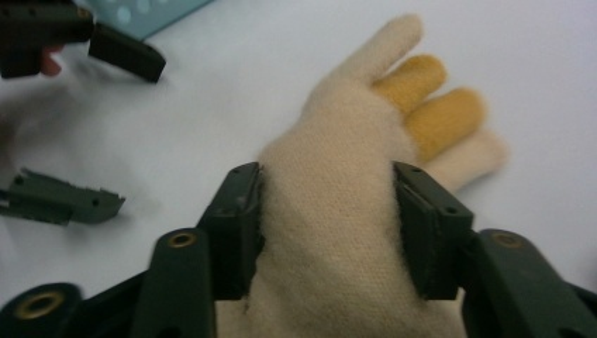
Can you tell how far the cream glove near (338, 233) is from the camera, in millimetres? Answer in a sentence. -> From where the picture was taken, the cream glove near (338, 233) is about 81 millimetres away.
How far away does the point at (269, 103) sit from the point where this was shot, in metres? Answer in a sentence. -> The depth of the point at (269, 103) is 0.175 metres.
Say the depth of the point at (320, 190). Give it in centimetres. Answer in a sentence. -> From the viewpoint of this photo, the point at (320, 190) is 8.6 centimetres away.
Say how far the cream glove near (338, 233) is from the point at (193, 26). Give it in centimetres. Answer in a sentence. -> Measured in 3D, the distance from the cream glove near (338, 233) to the point at (193, 26) is 20.0 centimetres.
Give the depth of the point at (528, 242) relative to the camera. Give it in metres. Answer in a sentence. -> In camera coordinates, the point at (528, 242) has a depth of 0.067 metres.
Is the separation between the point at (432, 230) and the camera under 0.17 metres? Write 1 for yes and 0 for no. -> 1
